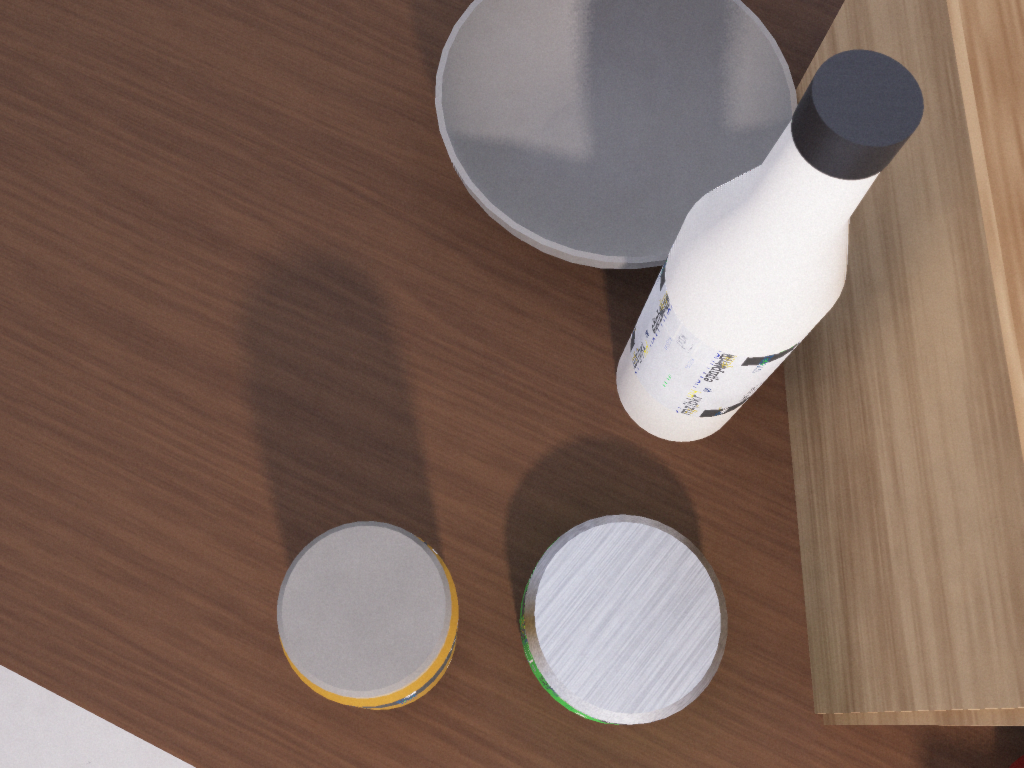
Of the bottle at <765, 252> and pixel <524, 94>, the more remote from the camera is pixel <524, 94>.
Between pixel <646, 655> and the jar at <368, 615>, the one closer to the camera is the jar at <368, 615>.
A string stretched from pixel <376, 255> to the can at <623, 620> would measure 21.3 cm.
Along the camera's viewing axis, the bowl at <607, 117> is 52.2 cm out.
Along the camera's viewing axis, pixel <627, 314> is 49.1 cm out.
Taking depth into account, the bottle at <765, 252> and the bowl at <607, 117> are 23.1 cm apart.
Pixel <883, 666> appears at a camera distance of 36.7 cm.
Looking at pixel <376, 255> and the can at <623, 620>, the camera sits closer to the can at <623, 620>.
